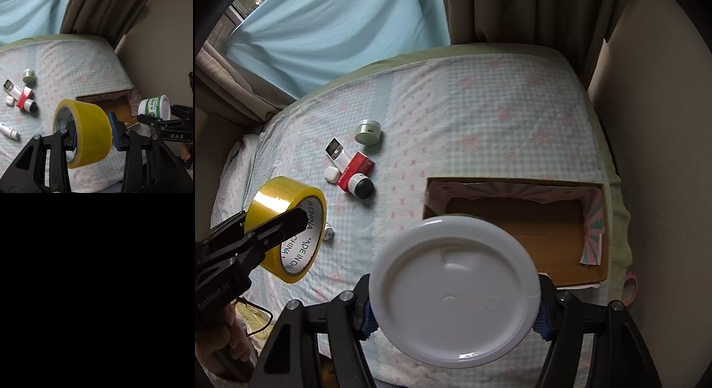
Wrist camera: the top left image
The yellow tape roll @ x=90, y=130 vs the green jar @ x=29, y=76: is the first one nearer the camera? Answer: Yes.
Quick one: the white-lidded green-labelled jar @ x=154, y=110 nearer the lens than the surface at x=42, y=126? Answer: Yes.
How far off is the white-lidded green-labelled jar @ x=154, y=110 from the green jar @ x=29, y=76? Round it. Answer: 0.47 meters.
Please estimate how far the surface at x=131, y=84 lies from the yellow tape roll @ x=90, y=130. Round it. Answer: 0.62 meters.
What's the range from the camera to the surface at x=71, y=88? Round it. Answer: 0.45 meters.
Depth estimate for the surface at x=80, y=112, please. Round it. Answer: 0.09 meters.
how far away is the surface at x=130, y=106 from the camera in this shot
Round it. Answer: 0.50 meters.
